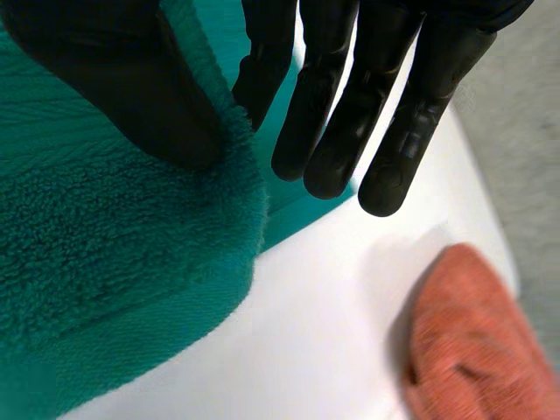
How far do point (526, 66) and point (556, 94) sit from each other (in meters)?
0.058

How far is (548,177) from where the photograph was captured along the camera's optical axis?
525 mm

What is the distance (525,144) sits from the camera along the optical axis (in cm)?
53.0

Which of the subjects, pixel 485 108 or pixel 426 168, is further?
pixel 485 108

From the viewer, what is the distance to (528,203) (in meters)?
0.553

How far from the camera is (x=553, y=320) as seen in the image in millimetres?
587

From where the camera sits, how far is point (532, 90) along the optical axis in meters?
0.502

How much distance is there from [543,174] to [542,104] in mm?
106

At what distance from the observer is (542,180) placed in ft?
1.741

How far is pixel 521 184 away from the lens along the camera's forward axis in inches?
21.68

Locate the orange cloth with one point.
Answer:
[472,349]

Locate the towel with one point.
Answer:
[105, 262]

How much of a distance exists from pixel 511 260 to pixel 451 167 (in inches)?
8.10

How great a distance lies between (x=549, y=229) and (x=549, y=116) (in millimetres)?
179

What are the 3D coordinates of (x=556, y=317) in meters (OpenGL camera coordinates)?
(0.476, -0.188, -0.582)

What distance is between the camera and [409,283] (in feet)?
0.983

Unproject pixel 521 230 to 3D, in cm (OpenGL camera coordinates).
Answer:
(41.1, -3.9, -57.2)
